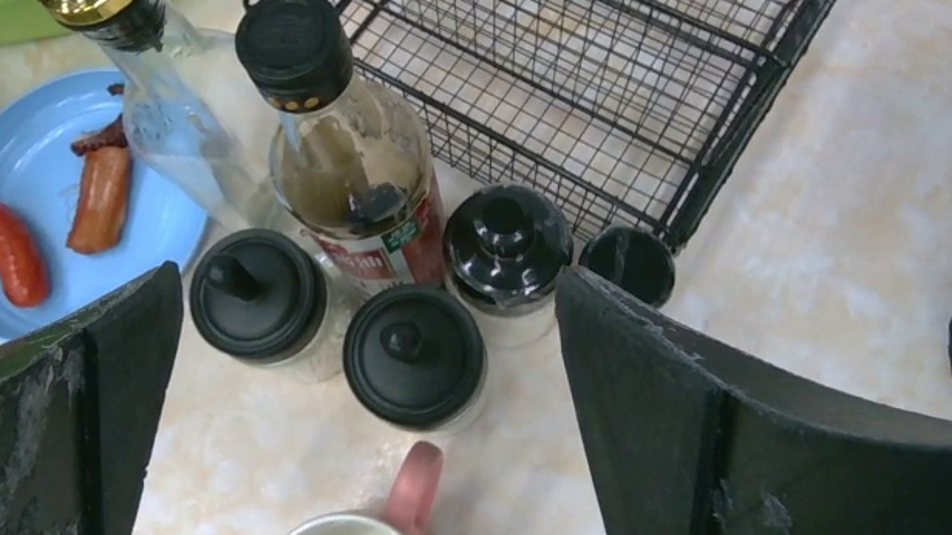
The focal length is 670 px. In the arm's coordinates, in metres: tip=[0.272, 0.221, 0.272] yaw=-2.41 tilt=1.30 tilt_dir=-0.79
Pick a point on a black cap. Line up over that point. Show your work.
Black cap: pixel (414, 347)
Where the gripper would land: (427, 382)
Offset right in the image ~ -0.002 m
Offset up in the image ~ 0.008 m
Image right, in the arm's axes = (cos(yaw), sin(yaw)) = (cos(-2.41), sin(-2.41)) = (-0.744, -0.668)
Image up, in the arm's axes = (-sin(yaw), cos(yaw)) = (0.668, -0.744)
Move = offset right * image right + offset up * image up = -0.002 * (-0.744, -0.668) + 0.008 * (0.668, -0.744) = (0.007, -0.005) m
Goal = tip + move = (0.272, 0.221) + (0.007, -0.005) = (0.279, 0.216) m
Length of the move = sqrt(0.007**2 + (-0.005)**2) = 0.009 m
Lined up before the move (within 0.02 m)? 0.009 < 0.02, so yes
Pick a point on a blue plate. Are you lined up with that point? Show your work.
Blue plate: pixel (17, 169)
Where the gripper would land: (427, 382)
Offset right in the image ~ -0.302 m
Offset up in the image ~ 0.169 m
Image right, in the arm's axes = (cos(yaw), sin(yaw)) = (cos(-2.41), sin(-2.41)) = (-0.744, -0.668)
Image up, in the arm's axes = (-sin(yaw), cos(yaw)) = (0.668, -0.744)
Move = offset right * image right + offset up * image up = -0.302 * (-0.744, -0.668) + 0.169 * (0.668, -0.744) = (0.338, 0.076) m
Goal = tip + move = (0.272, 0.221) + (0.338, 0.076) = (0.610, 0.297) m
Length of the move = sqrt(0.338**2 + 0.076**2) = 0.346 m
Lined up (within 0.02 m)? 0.346 >= 0.02, so no
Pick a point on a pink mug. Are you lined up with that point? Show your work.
Pink mug: pixel (410, 501)
Where the gripper would land: (427, 382)
Offset right in the image ~ -0.011 m
Offset up in the image ~ -0.047 m
Image right, in the arm's axes = (cos(yaw), sin(yaw)) = (cos(-2.41), sin(-2.41)) = (-0.744, -0.668)
Image up, in the arm's axes = (-sin(yaw), cos(yaw)) = (0.668, -0.744)
Move = offset right * image right + offset up * image up = -0.011 * (-0.744, -0.668) + (-0.047) * (0.668, -0.744) = (-0.023, 0.042) m
Goal = tip + move = (0.272, 0.221) + (-0.023, 0.042) = (0.249, 0.263) m
Length of the move = sqrt((-0.023)**2 + 0.042**2) = 0.048 m
Lined up (within 0.02 m)? 0.048 >= 0.02, so no
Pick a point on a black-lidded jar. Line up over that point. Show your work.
Black-lidded jar: pixel (509, 246)
Where the gripper would land: (427, 382)
Offset right in the image ~ 0.037 m
Offset up in the image ~ 0.052 m
Image right, in the arm's axes = (cos(yaw), sin(yaw)) = (cos(-2.41), sin(-2.41)) = (-0.744, -0.668)
Image up, in the arm's axes = (-sin(yaw), cos(yaw)) = (0.668, -0.744)
Move = offset right * image right + offset up * image up = 0.037 * (-0.744, -0.668) + 0.052 * (0.668, -0.744) = (0.007, -0.063) m
Goal = tip + move = (0.272, 0.221) + (0.007, -0.063) = (0.279, 0.158) m
Length of the move = sqrt(0.007**2 + (-0.063)**2) = 0.063 m
Lined up before the move (within 0.02 m)? 0.063 >= 0.02, so no
